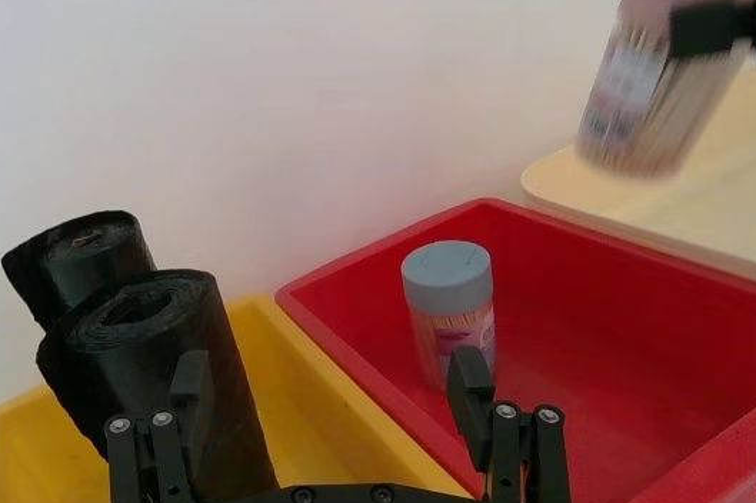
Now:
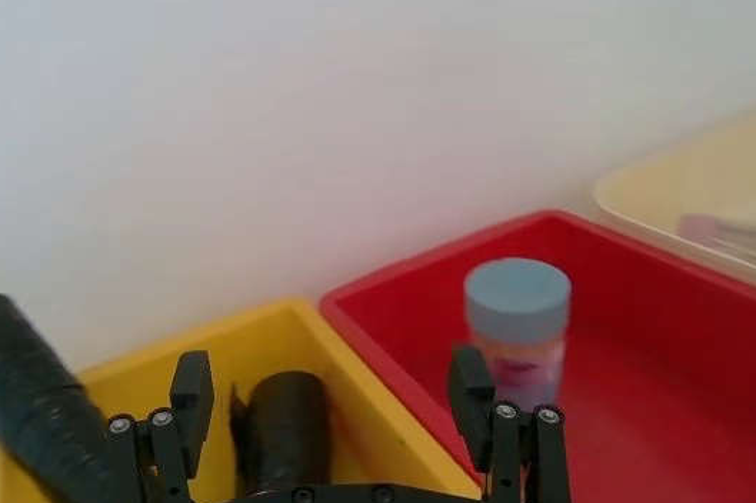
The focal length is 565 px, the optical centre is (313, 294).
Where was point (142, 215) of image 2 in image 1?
hidden
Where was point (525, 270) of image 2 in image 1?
[453, 251]
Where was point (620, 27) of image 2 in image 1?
[532, 30]
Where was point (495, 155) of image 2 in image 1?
[429, 151]
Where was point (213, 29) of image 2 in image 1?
[160, 57]
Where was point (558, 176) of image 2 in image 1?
[490, 167]
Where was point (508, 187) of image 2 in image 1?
[444, 181]
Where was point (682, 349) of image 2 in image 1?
[601, 311]
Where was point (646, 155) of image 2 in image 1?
[570, 142]
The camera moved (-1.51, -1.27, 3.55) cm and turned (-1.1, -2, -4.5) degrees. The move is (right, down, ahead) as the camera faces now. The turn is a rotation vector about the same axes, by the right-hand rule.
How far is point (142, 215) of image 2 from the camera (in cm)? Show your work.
Match in image 1: hidden, so can't triangulate
Estimated depth ≈ 32.7 cm
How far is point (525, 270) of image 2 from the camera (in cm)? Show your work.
Match in image 1: (453, 251)
Lens distortion: small
With the camera's turn undone = (453, 251) rotated by (1.1, 2, 4.5) degrees = (478, 252)
Disparity in x = 478 − 525 = -47 px
Pixels from centre = 478 − 313 = 165 px
Depth = (focal length × move right − pixels from centre × move ahead) ÷ disparity = (565 × (-1.51) − 165 × 3.55) ÷ (-47) = (-853.15 − 585.75) ÷ (-47) = -1438.9 ÷ (-47) = 30.6 cm
